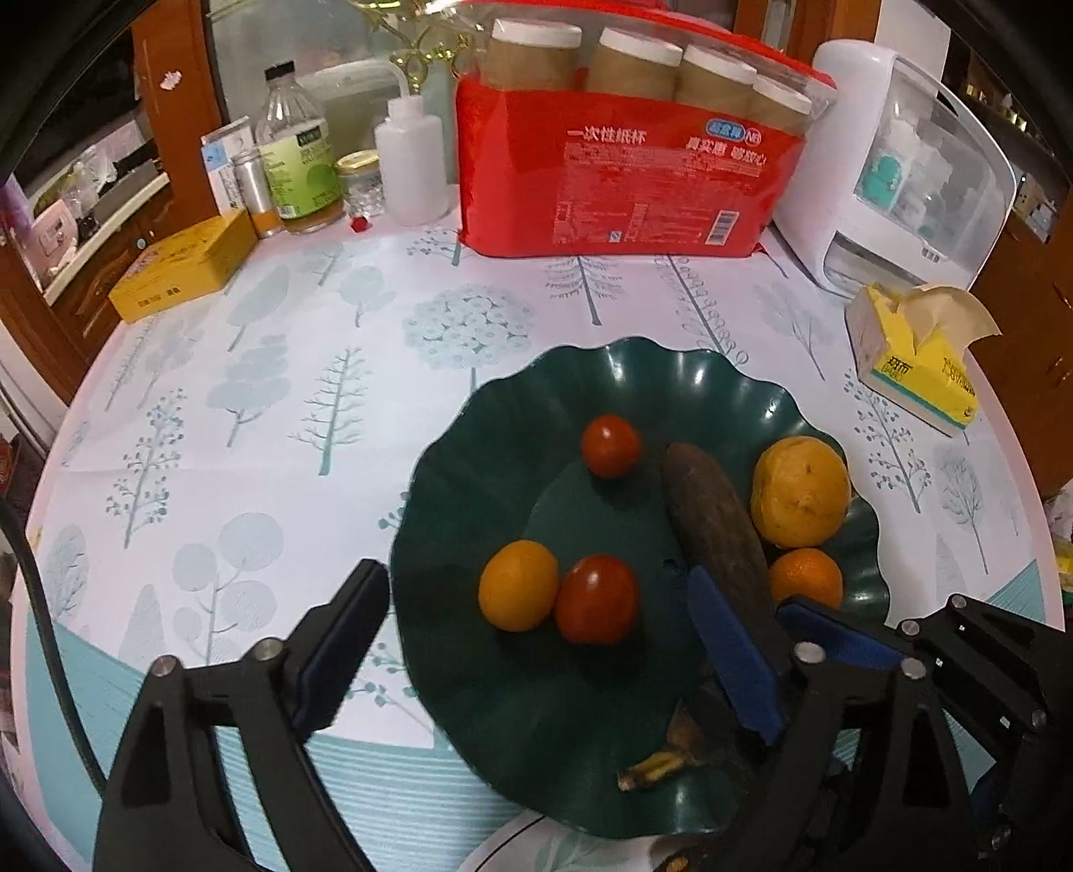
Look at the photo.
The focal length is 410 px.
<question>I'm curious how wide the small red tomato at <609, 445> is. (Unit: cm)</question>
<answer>2.9cm</answer>
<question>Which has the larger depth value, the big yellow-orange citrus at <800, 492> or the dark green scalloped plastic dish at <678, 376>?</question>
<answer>the dark green scalloped plastic dish</answer>
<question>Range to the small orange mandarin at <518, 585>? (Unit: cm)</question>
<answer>14.5cm</answer>
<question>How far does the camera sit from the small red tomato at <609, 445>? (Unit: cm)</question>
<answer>18.5cm</answer>
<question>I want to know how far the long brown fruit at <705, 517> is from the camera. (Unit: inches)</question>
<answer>6.2in</answer>
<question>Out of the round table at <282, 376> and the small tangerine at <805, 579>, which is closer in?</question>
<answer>the small tangerine</answer>
